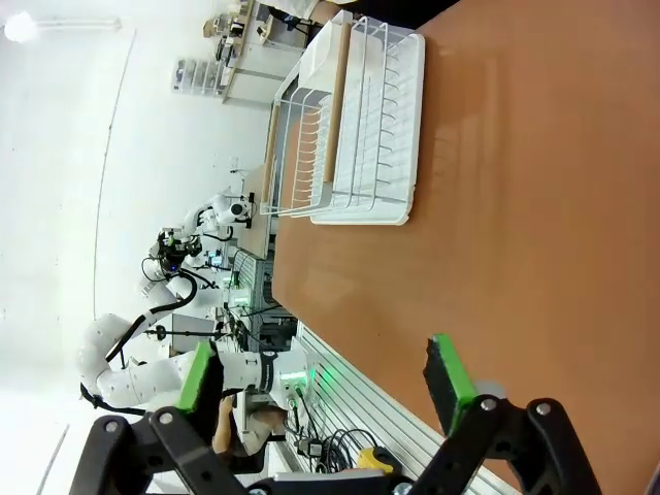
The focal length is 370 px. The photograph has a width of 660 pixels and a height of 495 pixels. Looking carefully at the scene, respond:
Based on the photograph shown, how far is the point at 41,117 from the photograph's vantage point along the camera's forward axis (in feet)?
13.544

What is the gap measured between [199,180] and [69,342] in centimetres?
316.3

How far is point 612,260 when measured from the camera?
0.814ft

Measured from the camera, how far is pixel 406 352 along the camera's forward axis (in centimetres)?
51.1

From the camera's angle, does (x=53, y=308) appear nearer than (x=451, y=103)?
No

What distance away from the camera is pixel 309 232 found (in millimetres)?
952

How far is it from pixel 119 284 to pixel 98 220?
96.8 centimetres

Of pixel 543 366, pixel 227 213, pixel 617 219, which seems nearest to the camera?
pixel 617 219

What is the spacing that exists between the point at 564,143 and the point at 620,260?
0.125 metres

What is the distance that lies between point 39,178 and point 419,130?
19.029 feet

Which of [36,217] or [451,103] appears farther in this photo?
[36,217]

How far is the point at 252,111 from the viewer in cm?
537.0

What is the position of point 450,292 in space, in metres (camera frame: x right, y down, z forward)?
(0.147, 0.048, 0.444)

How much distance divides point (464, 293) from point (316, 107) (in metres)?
0.726

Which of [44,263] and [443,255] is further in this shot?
[44,263]

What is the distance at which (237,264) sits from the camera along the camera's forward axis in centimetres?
271.0

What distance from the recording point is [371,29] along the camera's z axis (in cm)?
52.7

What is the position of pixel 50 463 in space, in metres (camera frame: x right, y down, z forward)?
(-3.600, 2.692, 3.241)

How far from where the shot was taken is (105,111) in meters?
4.532

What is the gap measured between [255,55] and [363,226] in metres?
4.492

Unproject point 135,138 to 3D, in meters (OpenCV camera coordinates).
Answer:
(-2.825, -1.665, 4.740)

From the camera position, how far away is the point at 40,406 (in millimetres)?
4196

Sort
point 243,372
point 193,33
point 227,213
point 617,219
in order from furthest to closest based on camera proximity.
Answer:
point 193,33
point 227,213
point 243,372
point 617,219
